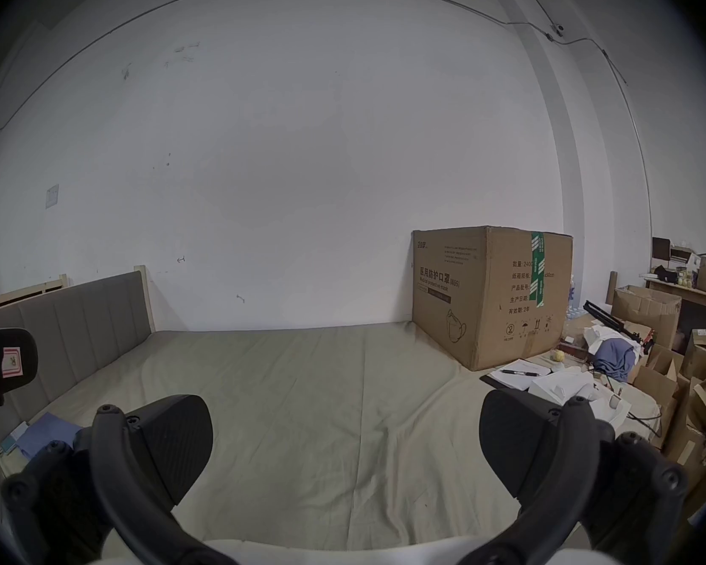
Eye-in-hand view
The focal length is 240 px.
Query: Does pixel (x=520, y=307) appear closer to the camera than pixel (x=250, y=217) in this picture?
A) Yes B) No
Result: A
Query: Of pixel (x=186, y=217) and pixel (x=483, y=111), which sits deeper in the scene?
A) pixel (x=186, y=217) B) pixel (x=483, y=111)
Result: B
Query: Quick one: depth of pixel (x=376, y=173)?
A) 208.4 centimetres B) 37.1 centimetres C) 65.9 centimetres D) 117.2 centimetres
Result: D
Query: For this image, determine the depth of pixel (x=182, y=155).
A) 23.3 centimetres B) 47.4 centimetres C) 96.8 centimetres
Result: C
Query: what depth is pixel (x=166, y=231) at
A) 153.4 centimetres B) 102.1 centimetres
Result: B
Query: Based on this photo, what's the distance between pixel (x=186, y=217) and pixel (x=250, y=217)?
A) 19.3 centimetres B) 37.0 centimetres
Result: B
